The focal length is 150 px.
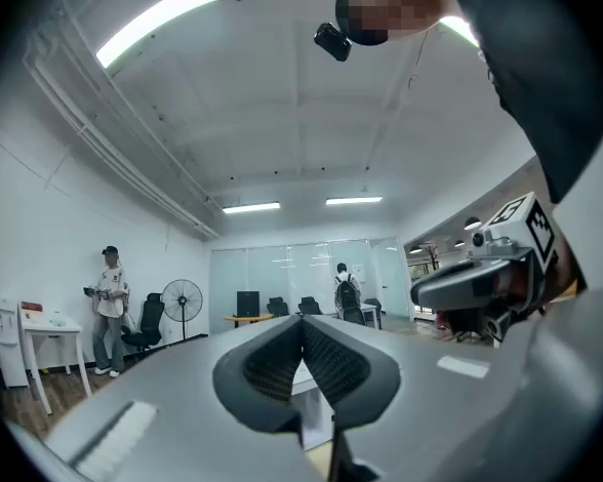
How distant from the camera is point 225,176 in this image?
11.419 ft

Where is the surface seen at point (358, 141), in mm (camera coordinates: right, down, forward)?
(1171, -2090, 2783)

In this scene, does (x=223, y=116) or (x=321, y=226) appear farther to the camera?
(x=321, y=226)

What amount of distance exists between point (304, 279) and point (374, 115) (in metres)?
3.97

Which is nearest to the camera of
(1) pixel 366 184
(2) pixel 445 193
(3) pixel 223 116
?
(3) pixel 223 116

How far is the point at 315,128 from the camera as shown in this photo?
252.9cm

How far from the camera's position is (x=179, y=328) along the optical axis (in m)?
2.68

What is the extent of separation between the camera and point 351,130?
100.95 inches

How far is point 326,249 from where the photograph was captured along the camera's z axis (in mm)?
4277

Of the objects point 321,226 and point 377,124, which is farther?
point 321,226

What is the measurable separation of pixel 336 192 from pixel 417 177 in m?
2.49

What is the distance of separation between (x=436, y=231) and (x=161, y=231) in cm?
680.8

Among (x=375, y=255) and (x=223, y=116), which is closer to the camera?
(x=223, y=116)

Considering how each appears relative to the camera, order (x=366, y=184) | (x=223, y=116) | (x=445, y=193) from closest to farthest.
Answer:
(x=223, y=116)
(x=445, y=193)
(x=366, y=184)

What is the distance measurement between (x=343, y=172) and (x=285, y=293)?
3441mm

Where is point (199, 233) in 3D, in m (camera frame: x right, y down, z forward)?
(-2.925, -0.224, 4.003)

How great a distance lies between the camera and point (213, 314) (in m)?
3.64

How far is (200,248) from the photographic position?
3.97m

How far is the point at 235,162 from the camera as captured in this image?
3.12m

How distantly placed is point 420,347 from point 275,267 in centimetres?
417.0

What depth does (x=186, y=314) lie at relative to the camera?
2475mm

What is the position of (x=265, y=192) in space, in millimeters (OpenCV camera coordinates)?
(-1002, -1340, 4099)

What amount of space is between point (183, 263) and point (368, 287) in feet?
15.85
